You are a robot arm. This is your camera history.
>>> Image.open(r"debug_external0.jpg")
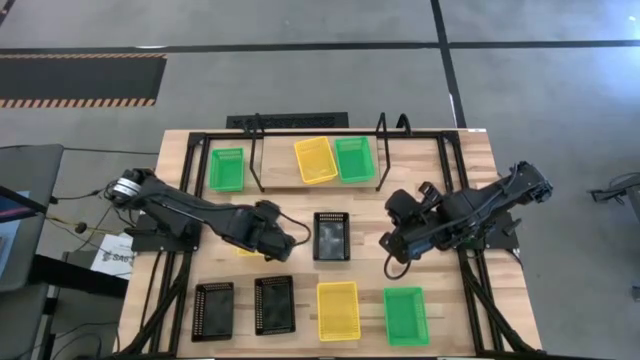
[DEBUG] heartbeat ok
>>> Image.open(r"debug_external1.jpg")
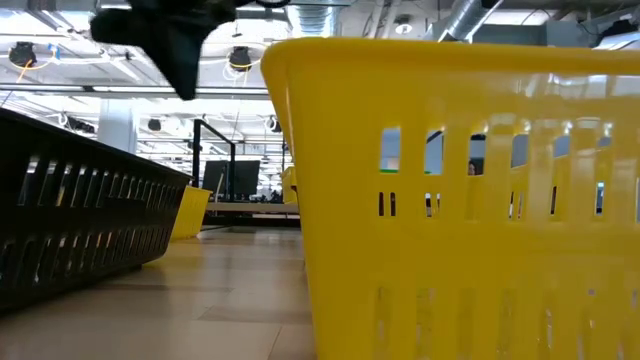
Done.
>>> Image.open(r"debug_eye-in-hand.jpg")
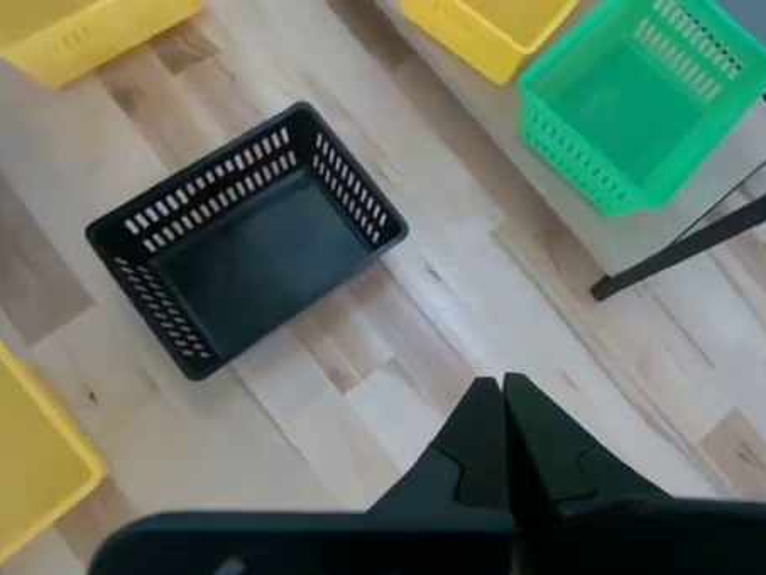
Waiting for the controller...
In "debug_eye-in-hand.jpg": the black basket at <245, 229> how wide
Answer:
Around 15.5 cm
